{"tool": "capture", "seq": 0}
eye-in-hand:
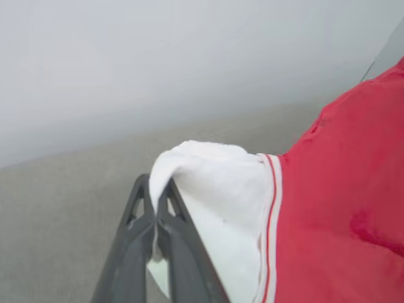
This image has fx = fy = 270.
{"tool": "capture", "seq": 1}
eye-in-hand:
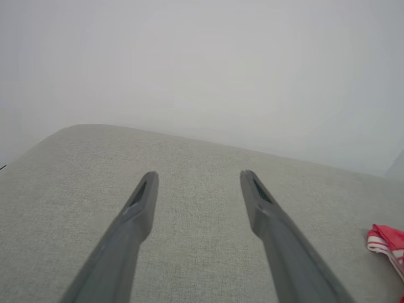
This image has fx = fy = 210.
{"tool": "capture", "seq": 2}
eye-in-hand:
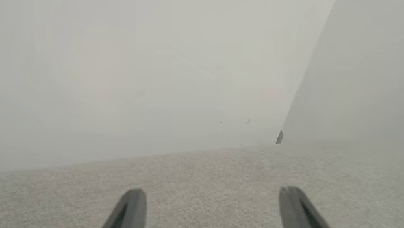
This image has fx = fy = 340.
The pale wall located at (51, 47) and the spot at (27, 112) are 78 mm apart.
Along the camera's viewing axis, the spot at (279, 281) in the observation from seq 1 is 66 mm out.
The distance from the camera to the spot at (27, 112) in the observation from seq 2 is 383 mm.
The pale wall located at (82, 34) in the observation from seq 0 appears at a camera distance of 387 mm.
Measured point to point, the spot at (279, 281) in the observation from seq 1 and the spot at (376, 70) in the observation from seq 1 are 731 mm apart.
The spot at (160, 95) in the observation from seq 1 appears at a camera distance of 587 mm.
